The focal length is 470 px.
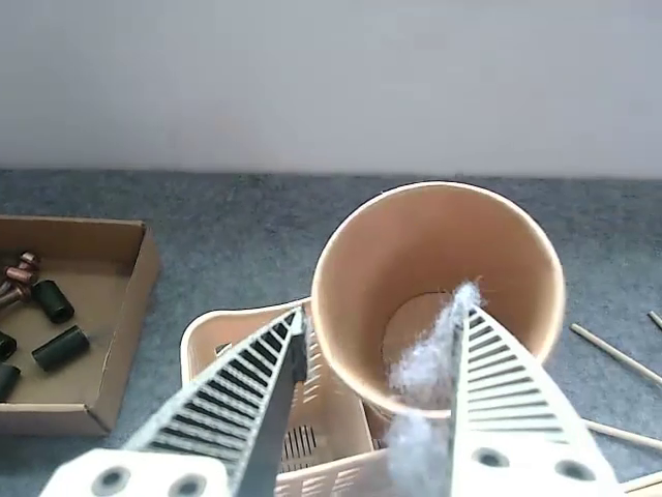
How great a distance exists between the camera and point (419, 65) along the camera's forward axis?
1.353 ft

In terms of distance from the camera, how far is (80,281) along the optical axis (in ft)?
1.35

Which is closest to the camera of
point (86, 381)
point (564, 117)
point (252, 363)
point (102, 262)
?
point (252, 363)

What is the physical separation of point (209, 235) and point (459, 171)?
272mm

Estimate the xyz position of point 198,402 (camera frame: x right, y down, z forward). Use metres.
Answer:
(-0.026, 0.031, 0.093)

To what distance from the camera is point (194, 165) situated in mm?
493

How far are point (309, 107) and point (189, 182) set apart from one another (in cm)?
15.4

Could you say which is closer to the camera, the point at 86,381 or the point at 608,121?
the point at 86,381

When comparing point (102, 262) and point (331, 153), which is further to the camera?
point (331, 153)

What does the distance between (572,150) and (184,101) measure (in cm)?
39.2

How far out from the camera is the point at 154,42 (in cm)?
39.2

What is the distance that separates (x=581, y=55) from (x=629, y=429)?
310 mm

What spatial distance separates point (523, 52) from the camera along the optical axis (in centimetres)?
40.4

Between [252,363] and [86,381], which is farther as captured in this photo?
[86,381]

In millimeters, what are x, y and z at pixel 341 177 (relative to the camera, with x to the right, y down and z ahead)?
(13, -78, 514)

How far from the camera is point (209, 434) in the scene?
0.09 meters

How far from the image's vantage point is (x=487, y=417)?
0.282 feet

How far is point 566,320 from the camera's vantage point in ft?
1.37

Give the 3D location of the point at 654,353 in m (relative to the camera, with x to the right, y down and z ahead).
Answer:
(0.277, 0.090, 0.400)

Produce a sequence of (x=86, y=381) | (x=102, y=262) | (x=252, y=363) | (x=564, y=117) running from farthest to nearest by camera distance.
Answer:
(x=564, y=117), (x=102, y=262), (x=86, y=381), (x=252, y=363)

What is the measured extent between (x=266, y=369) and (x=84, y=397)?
0.30 meters

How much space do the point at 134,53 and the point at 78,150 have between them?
0.445ft

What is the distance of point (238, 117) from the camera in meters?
0.45
